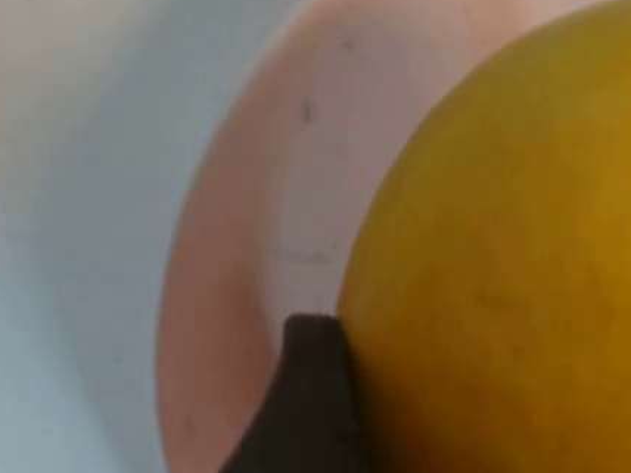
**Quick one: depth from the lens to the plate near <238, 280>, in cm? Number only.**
16.0

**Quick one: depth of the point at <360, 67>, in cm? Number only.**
14.6

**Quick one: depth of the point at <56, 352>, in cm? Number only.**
17.7

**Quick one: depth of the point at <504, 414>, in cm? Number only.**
8.4

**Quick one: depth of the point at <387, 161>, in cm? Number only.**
15.1

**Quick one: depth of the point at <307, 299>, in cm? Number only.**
16.2

